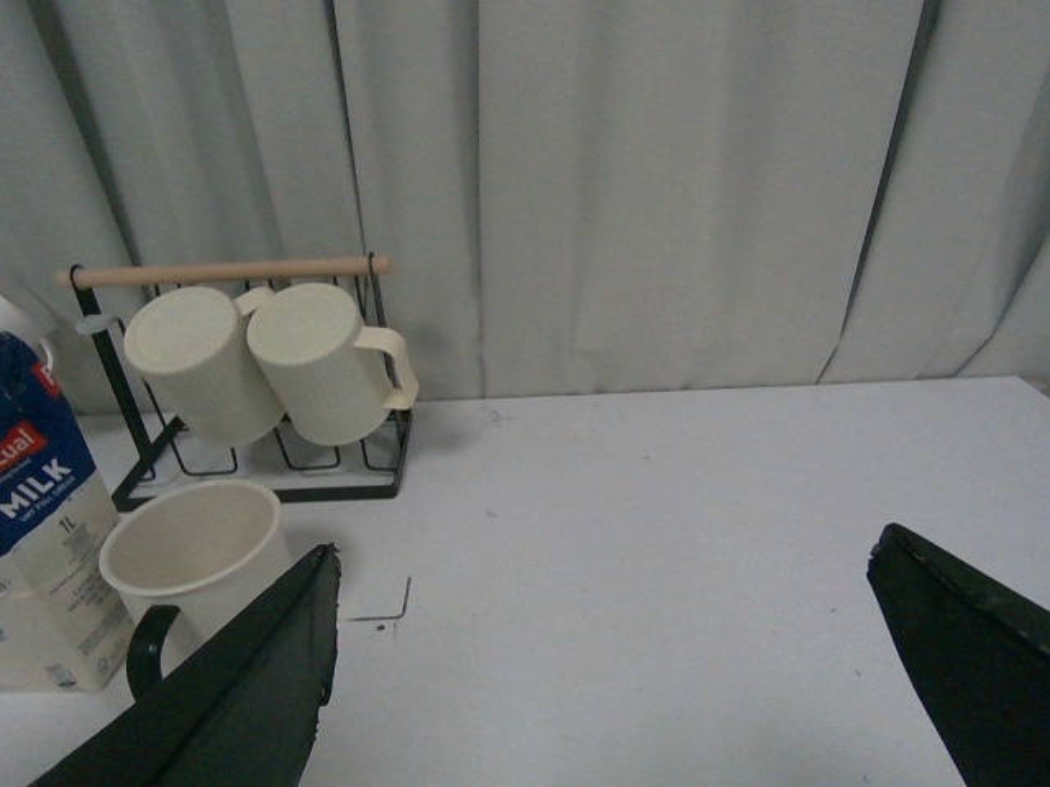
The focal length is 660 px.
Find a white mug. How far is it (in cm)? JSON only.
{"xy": [184, 343], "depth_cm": 42.6}
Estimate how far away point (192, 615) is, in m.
0.338
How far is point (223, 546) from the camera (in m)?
0.422
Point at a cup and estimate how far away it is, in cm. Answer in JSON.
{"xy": [202, 548], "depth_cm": 41.7}
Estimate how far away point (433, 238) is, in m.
0.549
